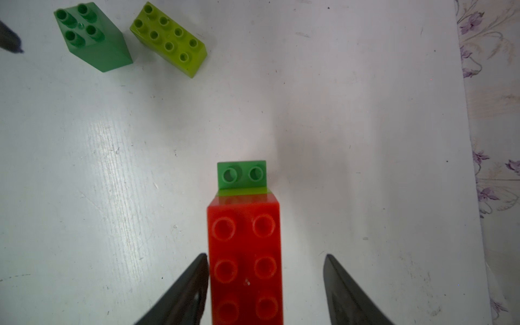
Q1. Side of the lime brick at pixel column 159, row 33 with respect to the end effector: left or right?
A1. Left

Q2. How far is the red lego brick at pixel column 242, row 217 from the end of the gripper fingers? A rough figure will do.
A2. Approx. 3 centimeters

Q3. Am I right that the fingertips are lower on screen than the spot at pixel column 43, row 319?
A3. No

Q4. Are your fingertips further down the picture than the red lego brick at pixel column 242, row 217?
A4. Yes

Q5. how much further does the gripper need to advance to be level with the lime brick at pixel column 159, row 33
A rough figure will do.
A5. Approx. 15 centimeters

